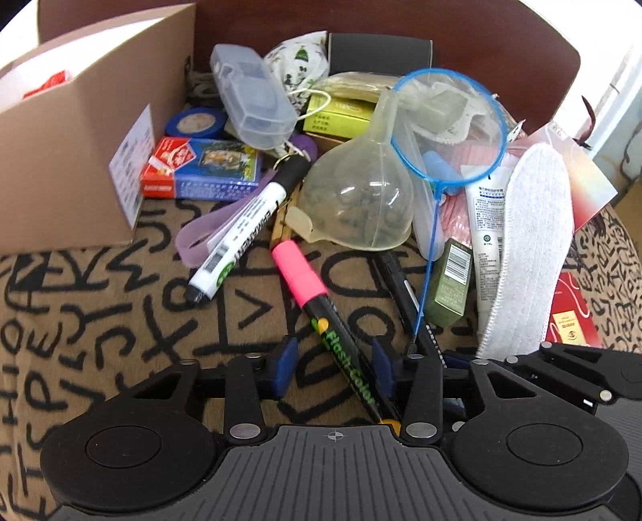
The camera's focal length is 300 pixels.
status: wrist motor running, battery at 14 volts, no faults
How much more remote from the camera is the surface at 179,178 than the surface at 101,235 (centimeters)? Approximately 2.9 centimetres.
Under 9.9 centimetres from the camera, the pink-capped marker at pixel 321,316? Reply YES or NO. NO
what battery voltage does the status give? 14 volts
Estimate how far from the lens the spot at pixel 100,287 is. [centimeters] About 14.9 centimetres from the camera.
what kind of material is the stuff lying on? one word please fabric
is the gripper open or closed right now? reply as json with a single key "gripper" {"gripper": "open"}
Farther one, the surface at 131,247 or the surface at 248,21? The surface at 248,21 is the more distant one.
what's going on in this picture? a black gripper is reaching toward a cluttered pile of household bits, including markers, a small net, a clear funnel and some little boxes, next to a cardboard box.
